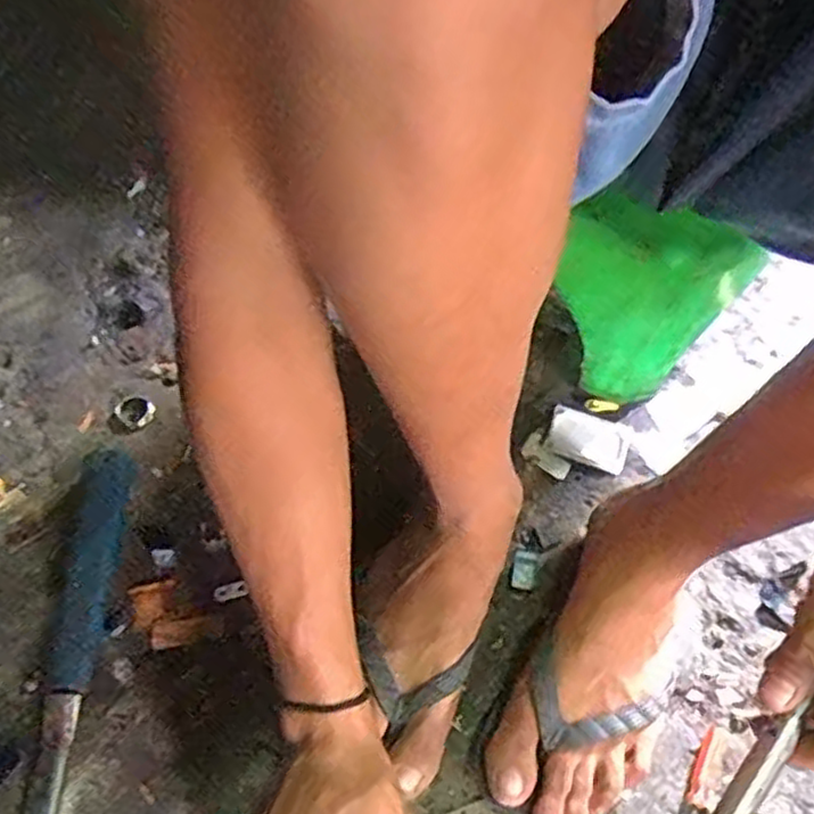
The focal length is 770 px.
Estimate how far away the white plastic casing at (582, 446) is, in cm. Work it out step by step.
Edges: (547, 428), (627, 455)
Real span ~ 6.8 cm
Span in pixels = sqrt((627 - 547)**2 + (455 - 428)**2) = 84 px
Depth = focal length * real span / span in pixels = 770 * 6.8 / 84 = 62.3 cm
